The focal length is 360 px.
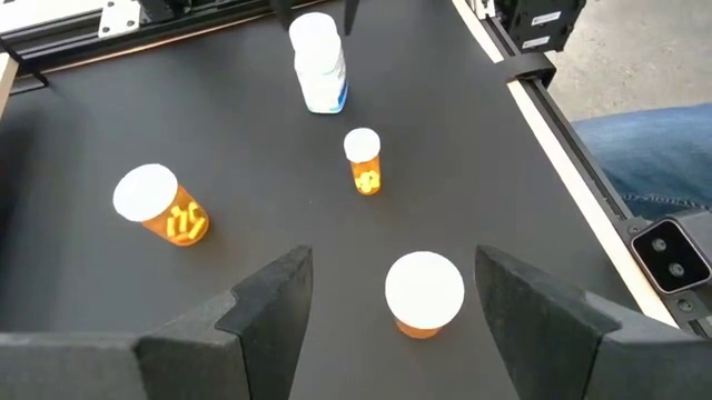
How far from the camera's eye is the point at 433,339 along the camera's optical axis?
25.8 centimetres

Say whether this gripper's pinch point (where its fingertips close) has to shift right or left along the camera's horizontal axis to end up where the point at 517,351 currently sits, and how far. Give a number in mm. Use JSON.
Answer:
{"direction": "right", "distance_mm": 26}

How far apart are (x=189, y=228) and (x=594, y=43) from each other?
1.758 m

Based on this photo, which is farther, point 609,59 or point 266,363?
point 609,59

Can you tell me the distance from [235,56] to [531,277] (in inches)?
16.89

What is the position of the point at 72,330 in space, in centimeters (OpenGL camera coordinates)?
(-23.1, -10.2, -28.8)

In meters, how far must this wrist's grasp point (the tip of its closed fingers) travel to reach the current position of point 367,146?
0.169

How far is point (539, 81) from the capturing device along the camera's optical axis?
359mm

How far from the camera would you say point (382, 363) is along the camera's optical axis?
0.254m

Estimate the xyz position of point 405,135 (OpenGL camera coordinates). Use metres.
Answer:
(0.044, 0.066, -0.343)

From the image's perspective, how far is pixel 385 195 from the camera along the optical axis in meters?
0.315

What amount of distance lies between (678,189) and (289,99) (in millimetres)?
558

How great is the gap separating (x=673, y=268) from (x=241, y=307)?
28.4 cm

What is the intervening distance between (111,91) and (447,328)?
44.2 centimetres

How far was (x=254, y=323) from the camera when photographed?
63mm

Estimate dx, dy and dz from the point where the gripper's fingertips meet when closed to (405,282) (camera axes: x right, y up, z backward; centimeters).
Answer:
(1.7, -2.8, -10.3)

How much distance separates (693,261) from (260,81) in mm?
399

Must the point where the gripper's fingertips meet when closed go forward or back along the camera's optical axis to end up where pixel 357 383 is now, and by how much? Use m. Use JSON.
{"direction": "forward", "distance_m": 0.140}

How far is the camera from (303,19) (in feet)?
0.985

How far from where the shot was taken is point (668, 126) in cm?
55.2

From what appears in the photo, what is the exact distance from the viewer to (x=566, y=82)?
1.394 meters

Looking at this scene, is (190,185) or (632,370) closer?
(632,370)

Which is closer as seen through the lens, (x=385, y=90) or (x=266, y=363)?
(x=266, y=363)

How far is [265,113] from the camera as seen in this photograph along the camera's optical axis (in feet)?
1.226

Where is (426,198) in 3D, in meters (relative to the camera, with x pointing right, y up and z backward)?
(0.058, 0.005, -0.310)

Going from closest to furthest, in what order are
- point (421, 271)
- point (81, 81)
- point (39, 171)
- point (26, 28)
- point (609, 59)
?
point (421, 271) → point (39, 171) → point (81, 81) → point (26, 28) → point (609, 59)

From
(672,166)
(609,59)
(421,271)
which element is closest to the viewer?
(421,271)
